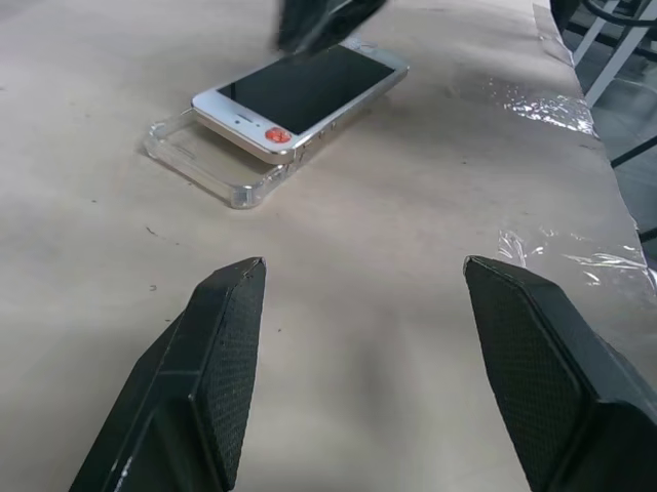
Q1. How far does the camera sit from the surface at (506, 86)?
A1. I'd estimate 27 cm.

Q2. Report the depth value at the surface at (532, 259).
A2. 16 cm or so.

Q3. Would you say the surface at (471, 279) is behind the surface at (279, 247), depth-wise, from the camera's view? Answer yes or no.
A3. no

